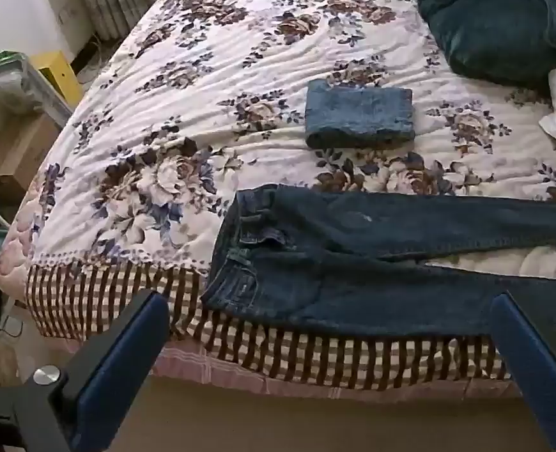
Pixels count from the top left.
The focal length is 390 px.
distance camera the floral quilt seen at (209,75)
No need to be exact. about 1159 millimeters
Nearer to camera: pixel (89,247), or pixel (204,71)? pixel (89,247)
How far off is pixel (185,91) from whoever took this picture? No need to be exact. about 1135 millimeters
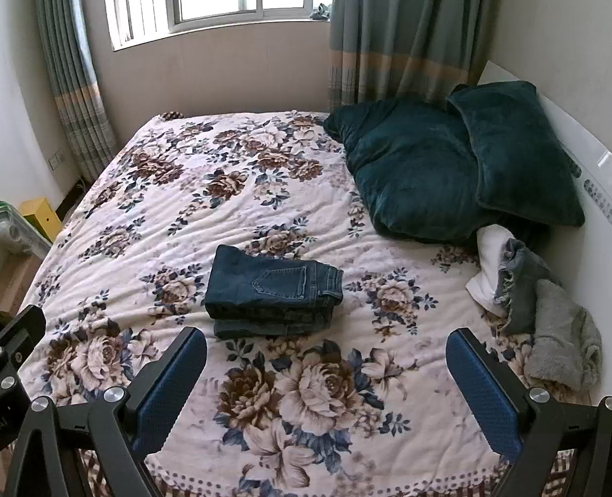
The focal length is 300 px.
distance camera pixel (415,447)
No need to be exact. about 499 millimeters
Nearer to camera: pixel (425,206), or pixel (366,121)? pixel (425,206)
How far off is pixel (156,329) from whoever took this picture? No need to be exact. about 687 millimeters
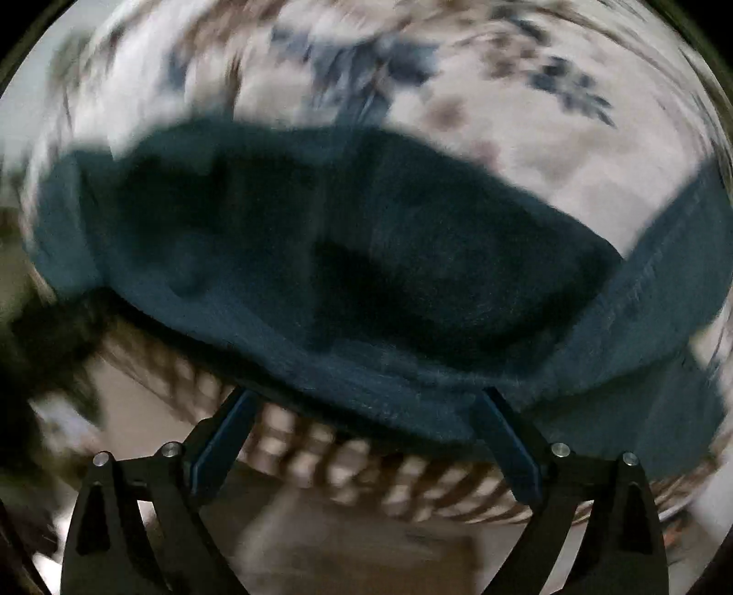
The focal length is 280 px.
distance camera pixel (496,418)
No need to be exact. about 90 millimeters
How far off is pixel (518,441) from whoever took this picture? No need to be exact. about 74 millimeters
